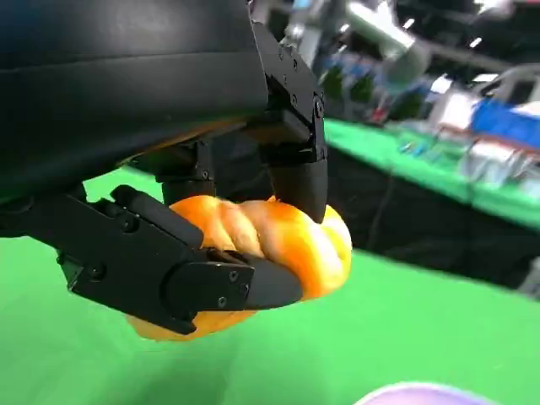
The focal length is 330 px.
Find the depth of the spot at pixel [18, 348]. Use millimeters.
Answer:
Approximately 196 millimeters.
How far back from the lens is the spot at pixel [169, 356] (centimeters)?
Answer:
Approximately 21.9 centimeters.
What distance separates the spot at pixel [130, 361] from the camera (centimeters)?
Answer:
Approximately 20.8 centimeters.
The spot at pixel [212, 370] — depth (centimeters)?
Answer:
Approximately 21.8 centimeters.
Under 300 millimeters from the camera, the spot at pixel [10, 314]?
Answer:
Yes.
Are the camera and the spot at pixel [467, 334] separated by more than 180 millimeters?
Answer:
Yes.
